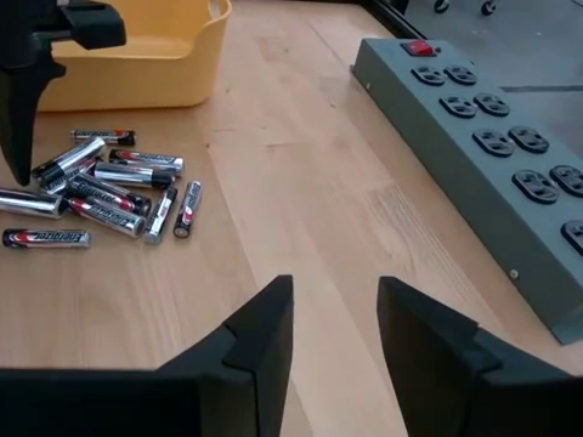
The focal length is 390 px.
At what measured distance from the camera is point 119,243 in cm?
23.4

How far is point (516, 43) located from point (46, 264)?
366.4 centimetres

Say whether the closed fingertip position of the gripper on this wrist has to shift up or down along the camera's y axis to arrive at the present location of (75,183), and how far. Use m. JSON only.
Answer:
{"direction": "up", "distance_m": 0.041}

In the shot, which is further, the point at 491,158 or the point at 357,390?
the point at 491,158

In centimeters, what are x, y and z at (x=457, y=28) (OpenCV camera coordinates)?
(127.3, -145.9, 298.1)

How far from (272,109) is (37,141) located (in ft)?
0.606

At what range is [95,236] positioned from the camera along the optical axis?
235mm

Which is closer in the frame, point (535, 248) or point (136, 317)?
point (136, 317)

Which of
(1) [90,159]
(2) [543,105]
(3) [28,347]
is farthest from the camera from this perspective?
(2) [543,105]

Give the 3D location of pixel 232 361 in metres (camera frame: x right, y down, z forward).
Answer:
(-0.009, 0.022, 0.060)

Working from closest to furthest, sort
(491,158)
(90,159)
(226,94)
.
(90,159)
(491,158)
(226,94)

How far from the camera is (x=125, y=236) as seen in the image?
23.8 cm

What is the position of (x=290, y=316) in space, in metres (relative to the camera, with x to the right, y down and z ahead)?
(0.000, 0.022, 0.090)

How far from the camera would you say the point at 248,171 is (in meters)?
0.296

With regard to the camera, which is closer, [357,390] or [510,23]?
[357,390]

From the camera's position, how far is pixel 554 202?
0.883 feet

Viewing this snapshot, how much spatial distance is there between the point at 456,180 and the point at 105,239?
253 millimetres

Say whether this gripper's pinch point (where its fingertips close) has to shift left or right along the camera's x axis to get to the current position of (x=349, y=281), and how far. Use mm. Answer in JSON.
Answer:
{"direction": "right", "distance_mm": 23}

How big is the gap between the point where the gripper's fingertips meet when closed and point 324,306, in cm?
12.6

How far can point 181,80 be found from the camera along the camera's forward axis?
1.013 ft

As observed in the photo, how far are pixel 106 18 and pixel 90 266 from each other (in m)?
0.142

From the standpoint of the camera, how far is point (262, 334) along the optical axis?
0.069m

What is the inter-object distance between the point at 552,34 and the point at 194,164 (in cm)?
411.9

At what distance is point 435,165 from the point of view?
325mm

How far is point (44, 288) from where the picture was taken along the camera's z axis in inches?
8.17

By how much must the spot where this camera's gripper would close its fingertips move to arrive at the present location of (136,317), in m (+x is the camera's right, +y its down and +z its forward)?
(-0.094, 0.032, 0.098)

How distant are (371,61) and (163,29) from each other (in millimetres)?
214
